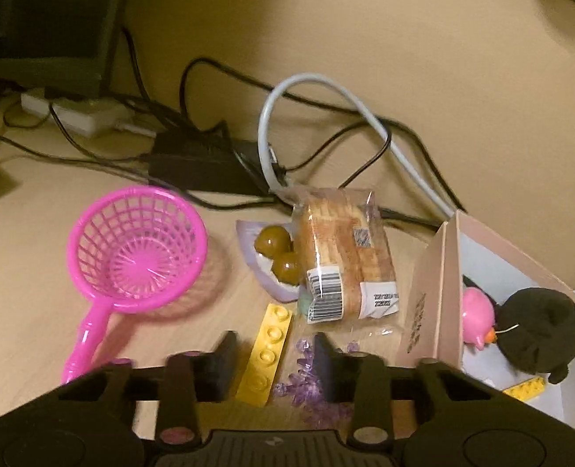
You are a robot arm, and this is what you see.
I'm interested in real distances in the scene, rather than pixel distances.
(1) how far away is the spot at pixel [462, 11] from the spot at pixel [300, 166]
Reply in plain English.
Solution: Close to 21.4 cm.
(2) For this image, is the camera closer to the spot at pixel [300, 166] or not, when compared with the spot at pixel [462, 11]? Yes or no?
Solution: No.
(3) What's the distance to the spot at pixel [282, 146] from the camera position? Reply in plain English.
Solution: Roughly 32.0 cm.
(4) Range to the spot at pixel [215, 30]? Reply in plain English.
Solution: Looks like 27.7 cm.
(5) Can you see whether the spot at pixel [366, 147] or the spot at pixel [293, 267] is farther from the camera? Reply in plain English.
Solution: The spot at pixel [366, 147] is the more distant one.
(6) how far is it the spot at pixel [366, 147] to the spot at pixel [162, 391]
Reply in plain English.
Solution: About 27.3 cm.
(7) Please report the distance between the lens and the spot at pixel [162, 391]. Reply in plain English.
Solution: Depth: 7.0 cm.
